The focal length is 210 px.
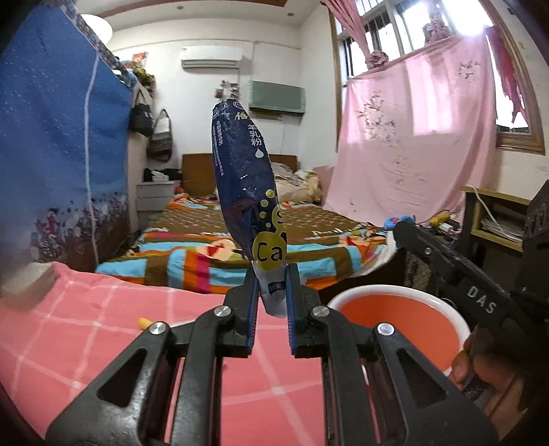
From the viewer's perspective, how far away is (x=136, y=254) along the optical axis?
2.144ft

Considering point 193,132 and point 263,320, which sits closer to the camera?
point 263,320

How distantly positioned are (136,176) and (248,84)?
70.15 inches

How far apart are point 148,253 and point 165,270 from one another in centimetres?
20.9

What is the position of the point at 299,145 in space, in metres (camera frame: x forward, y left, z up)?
(2.678, -0.387, 0.969)

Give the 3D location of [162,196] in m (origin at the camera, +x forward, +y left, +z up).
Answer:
(1.936, 1.092, 0.227)

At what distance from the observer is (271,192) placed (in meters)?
0.111

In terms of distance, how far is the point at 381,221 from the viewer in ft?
4.229

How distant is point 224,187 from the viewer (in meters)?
0.110

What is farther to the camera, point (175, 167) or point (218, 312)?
point (175, 167)

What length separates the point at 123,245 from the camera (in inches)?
54.94

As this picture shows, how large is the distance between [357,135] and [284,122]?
51.47 inches

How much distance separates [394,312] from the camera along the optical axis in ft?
1.216

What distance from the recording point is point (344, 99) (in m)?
1.679

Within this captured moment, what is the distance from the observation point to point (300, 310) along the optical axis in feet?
0.258

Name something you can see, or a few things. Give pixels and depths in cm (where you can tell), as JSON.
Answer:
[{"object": "pink checked cloth", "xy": [102, 330]}, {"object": "dark blue sachet", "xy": [244, 178], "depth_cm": 10.7}]

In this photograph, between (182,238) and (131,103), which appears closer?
(182,238)

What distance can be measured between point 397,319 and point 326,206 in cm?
148.6
